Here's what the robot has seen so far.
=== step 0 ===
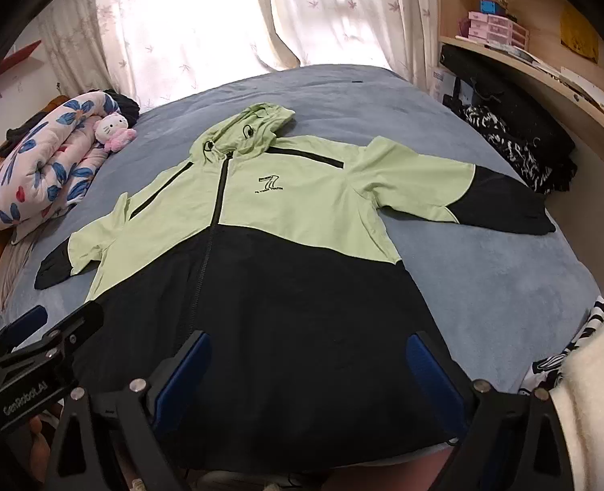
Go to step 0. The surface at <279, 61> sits 107.0 cm from the camera.
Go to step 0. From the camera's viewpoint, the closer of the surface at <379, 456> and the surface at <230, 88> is the surface at <379, 456>.
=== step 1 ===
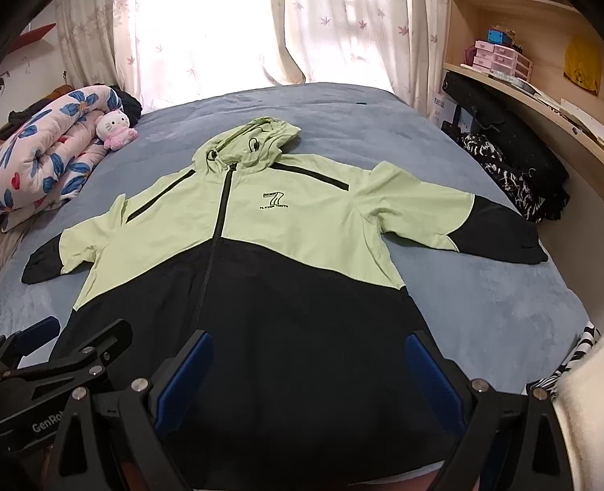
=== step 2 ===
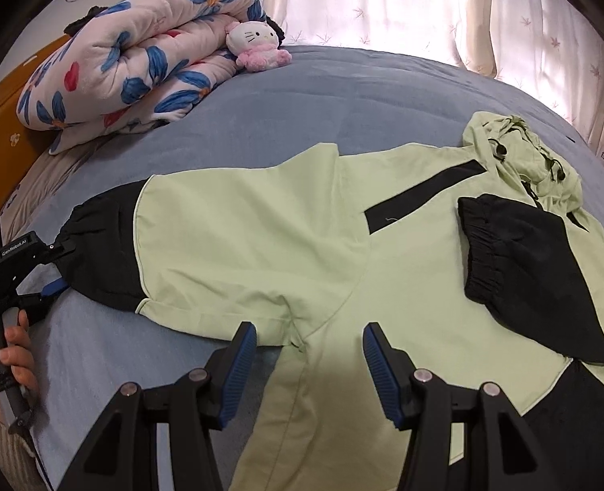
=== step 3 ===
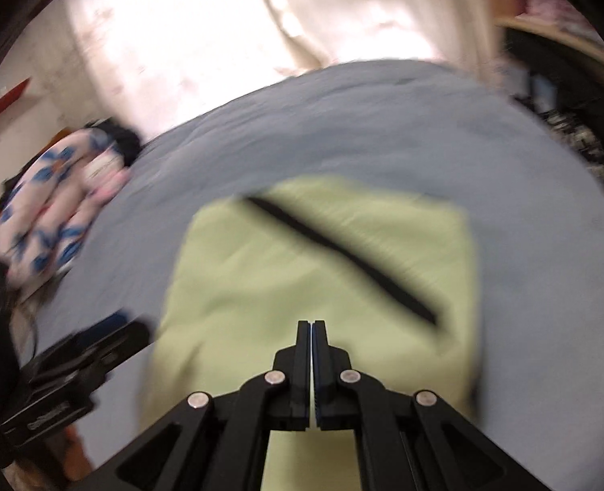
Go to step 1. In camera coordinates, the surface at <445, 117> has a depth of 105.5 cm.
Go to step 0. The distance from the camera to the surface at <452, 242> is 30.8 cm.
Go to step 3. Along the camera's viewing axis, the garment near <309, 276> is 18.5 cm out.
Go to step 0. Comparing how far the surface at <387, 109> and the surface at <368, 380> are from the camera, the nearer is the surface at <368, 380>.
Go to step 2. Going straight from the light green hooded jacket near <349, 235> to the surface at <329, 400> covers 12.4 cm.
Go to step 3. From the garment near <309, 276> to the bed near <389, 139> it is 29.0 cm.
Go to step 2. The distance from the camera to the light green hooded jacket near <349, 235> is 19.4 cm.
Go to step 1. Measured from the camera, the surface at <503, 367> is 19.1 cm away.
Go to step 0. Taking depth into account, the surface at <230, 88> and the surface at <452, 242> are 119.1 cm apart.
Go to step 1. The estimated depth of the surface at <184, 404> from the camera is 7.0 cm.
